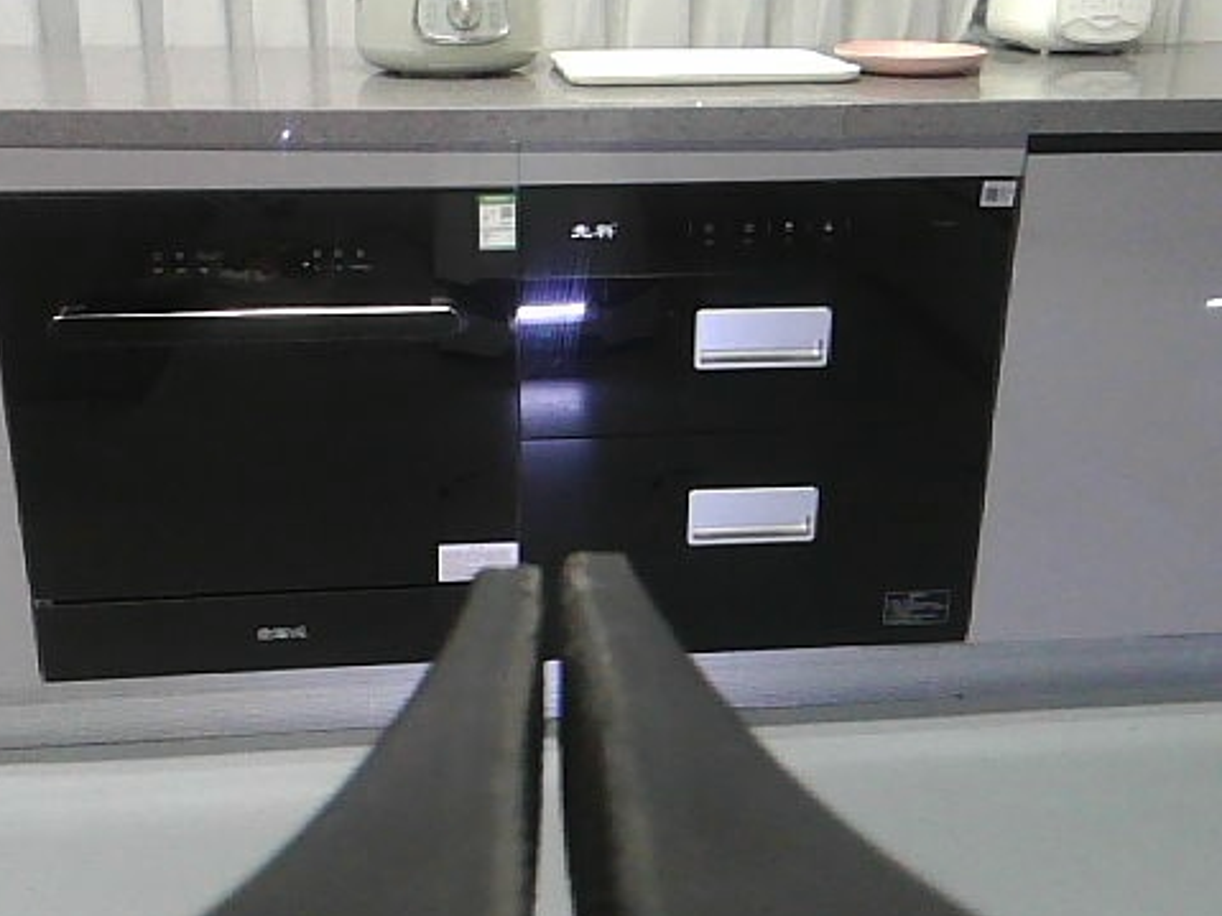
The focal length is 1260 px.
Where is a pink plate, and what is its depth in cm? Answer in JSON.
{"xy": [909, 54], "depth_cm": 168.8}
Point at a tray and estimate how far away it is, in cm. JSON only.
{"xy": [705, 67], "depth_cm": 168.1}
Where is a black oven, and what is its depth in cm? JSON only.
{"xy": [243, 432], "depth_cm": 149.9}
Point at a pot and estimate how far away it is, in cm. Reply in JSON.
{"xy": [447, 16], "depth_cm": 156.6}
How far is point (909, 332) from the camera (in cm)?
154.0
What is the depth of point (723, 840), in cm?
7.2
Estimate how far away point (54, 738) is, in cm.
162.4
